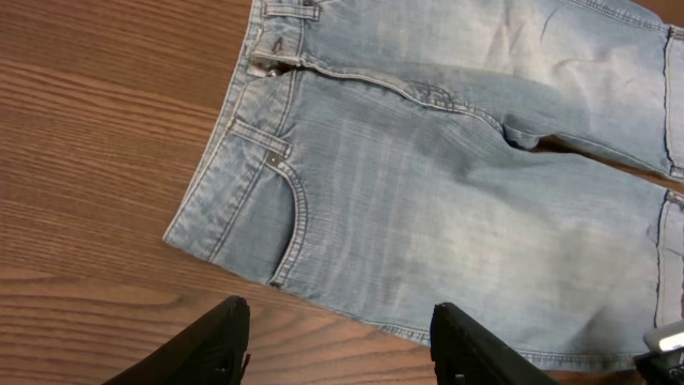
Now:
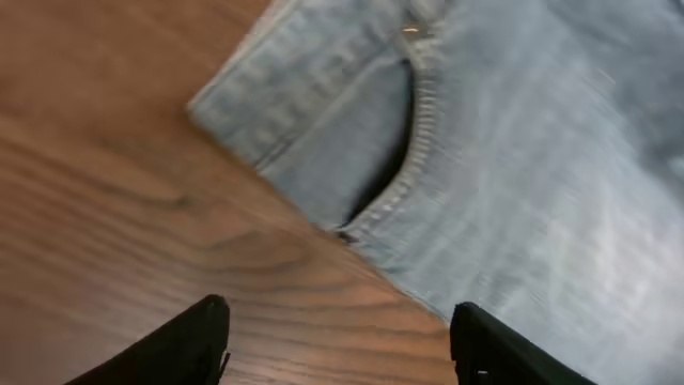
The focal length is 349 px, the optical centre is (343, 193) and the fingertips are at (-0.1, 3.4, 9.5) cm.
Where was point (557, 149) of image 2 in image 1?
[396, 190]
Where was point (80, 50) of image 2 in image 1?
[101, 231]
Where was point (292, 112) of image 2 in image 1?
[220, 223]
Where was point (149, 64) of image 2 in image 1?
[137, 224]
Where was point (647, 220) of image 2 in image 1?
[478, 213]
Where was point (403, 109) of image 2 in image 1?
[289, 199]
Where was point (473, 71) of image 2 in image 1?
[322, 165]
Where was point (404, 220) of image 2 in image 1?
[305, 263]
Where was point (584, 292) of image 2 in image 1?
[453, 273]
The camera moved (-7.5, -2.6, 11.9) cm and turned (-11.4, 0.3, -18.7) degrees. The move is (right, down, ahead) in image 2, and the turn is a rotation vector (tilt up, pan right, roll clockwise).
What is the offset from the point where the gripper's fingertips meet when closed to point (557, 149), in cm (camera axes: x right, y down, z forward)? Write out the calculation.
Same point in image 1: (396, 190)
Lens distortion: small
With the camera's turn undone = (396, 190) rotated by (11.4, -0.3, 18.7) degrees = (405, 138)
Disparity in x = 405 - 557 = -152 px
Pixels from centre = 405 - 343 = 62 px
Depth = (focal length * move right - pixels from centre * move ahead) / disparity = (349 * (-7.5) - 62 * 11.9) / (-152) = (-2617.5 - 737.8) / (-152) = -3355.3 / (-152) = 22.1 cm
Right of the camera = (x - centre x) * depth / focal length = (557 - 343) * 22.1 / 349 = 13.6 cm
Down from the camera = (y - centre y) * depth / focal length = (149 - 193) * 22.1 / 349 = -2.8 cm
From the fingertips = (right, down, depth) - fingertips = (13.6, -2.8, 22.1) - (-0.1, 3.4, 9.5) = (13.7, -6.2, 12.6) cm
Is that point where the fingertips would close? no
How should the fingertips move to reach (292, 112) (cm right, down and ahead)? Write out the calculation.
Same point in image 1: (220, 223)
Lens distortion: small
With the camera's turn undone = (220, 223) rotated by (11.4, -0.3, 18.7) degrees = (224, 112)
Disparity in x = 224 - 292 = -68 px
Pixels from centre = 224 - 343 = -119 px
Depth = (focal length * move right - pixels from centre * move ahead) / disparity = (349 * (-7.5) - (-119) * 11.9) / (-68) = (-2617.5 - (-1416.1)) / (-68) = -1201.4 / (-68) = 17.7 cm
Right of the camera = (x - centre x) * depth / focal length = (292 - 343) * 17.7 / 349 = -2.6 cm
Down from the camera = (y - centre y) * depth / focal length = (112 - 193) * 17.7 / 349 = -4.1 cm
From the fingertips = (right, down, depth) - fingertips = (-2.6, -4.1, 17.7) - (-0.1, 3.4, 9.5) = (-2.5, -7.5, 8.2) cm
Is that point where the fingertips would close? no
